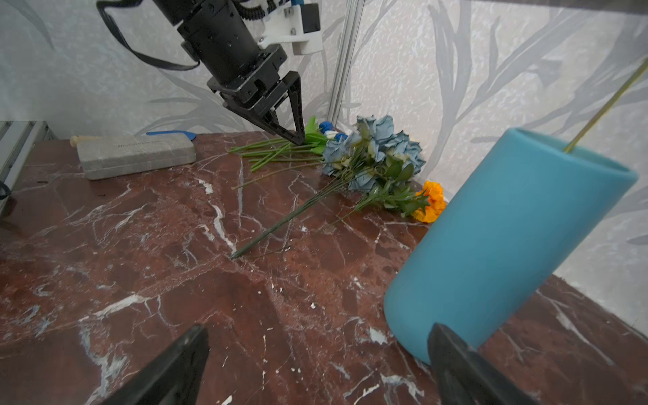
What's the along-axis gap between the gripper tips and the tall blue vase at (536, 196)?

Looks like 68 mm.

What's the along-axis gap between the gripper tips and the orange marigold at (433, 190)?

Looks like 330 mm.

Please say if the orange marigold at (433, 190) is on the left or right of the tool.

For the orange marigold at (433, 190), it's right.

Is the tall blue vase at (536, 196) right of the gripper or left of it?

It's right for the tall blue vase at (536, 196).

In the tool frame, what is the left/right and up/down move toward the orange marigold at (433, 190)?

Move 226 mm to the right and 84 mm down.

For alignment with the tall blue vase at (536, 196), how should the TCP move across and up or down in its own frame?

The alignment correction needed for the tall blue vase at (536, 196) in the gripper's own frame is 142 mm to the right and 27 mm up.

